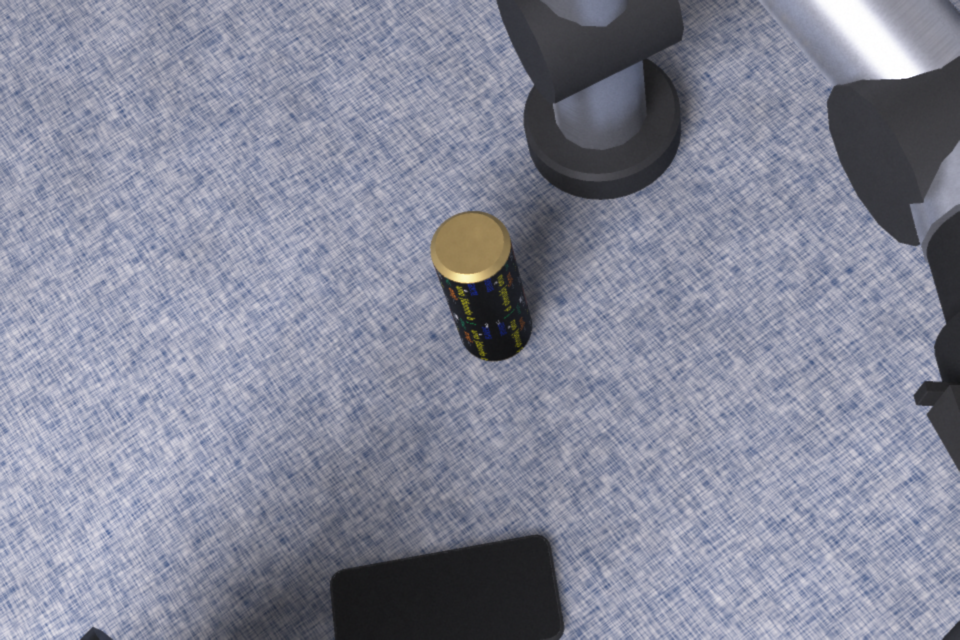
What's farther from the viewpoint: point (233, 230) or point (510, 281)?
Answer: Point (233, 230)
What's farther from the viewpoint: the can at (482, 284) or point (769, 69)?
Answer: Point (769, 69)
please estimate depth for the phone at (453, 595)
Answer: 1020 millimetres
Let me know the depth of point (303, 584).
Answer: 1047 millimetres
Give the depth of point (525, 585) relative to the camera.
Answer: 1016 millimetres
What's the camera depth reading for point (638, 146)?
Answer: 1117 millimetres
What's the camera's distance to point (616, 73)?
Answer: 1039 millimetres
